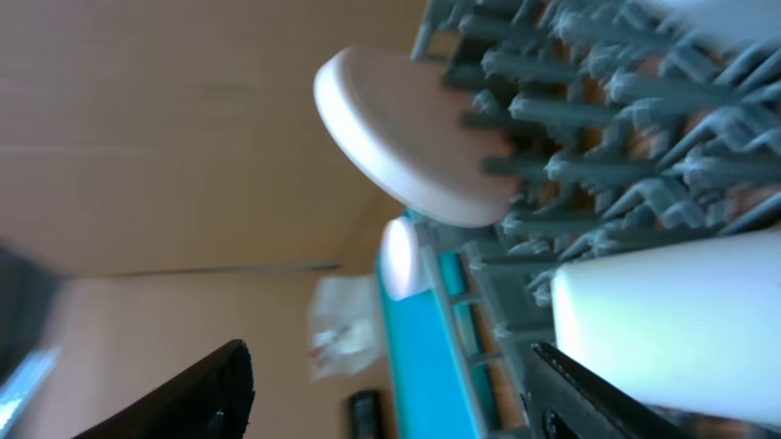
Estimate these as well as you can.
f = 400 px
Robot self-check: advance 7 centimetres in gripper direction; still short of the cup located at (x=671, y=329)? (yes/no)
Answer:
No.
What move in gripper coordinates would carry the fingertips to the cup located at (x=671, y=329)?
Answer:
Right by 10.8 centimetres, down by 3.0 centimetres, forward by 4.7 centimetres.
